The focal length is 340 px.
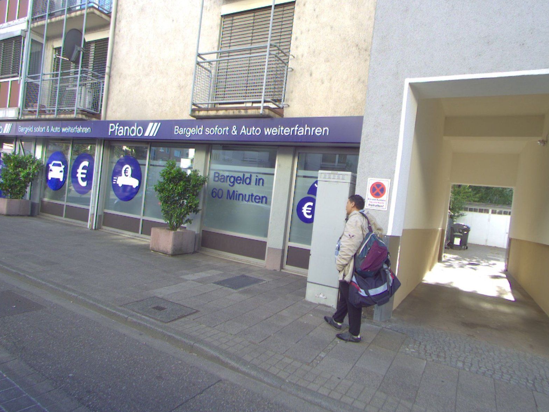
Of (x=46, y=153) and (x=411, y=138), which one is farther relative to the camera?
(x=46, y=153)

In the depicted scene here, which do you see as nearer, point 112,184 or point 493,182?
point 112,184

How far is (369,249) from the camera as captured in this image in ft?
11.5

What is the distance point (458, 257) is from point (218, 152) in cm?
1313

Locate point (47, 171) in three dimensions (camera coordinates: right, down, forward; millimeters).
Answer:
(-7302, -1068, 11422)

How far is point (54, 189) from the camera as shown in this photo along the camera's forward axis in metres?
11.2

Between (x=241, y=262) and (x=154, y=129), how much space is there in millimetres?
3667

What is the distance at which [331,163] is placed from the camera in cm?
906

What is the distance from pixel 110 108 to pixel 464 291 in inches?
396

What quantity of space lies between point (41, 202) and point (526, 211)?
48.5 ft

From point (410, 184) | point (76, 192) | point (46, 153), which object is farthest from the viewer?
point (46, 153)

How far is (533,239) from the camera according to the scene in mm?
7844

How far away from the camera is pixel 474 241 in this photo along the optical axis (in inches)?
1022

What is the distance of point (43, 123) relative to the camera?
1058cm

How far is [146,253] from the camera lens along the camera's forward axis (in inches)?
290

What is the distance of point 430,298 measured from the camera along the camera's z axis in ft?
20.8

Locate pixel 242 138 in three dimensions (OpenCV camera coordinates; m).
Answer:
(-0.63, -1.28, 6.89)

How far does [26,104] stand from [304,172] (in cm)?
956

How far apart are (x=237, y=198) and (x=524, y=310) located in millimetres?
5952

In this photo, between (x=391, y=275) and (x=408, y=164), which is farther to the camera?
(x=408, y=164)

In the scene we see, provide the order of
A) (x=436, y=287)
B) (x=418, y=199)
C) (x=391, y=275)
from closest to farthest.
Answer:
(x=391, y=275) → (x=418, y=199) → (x=436, y=287)

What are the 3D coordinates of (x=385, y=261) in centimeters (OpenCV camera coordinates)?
(116, 56, 354)

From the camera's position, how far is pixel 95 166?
9.85 m
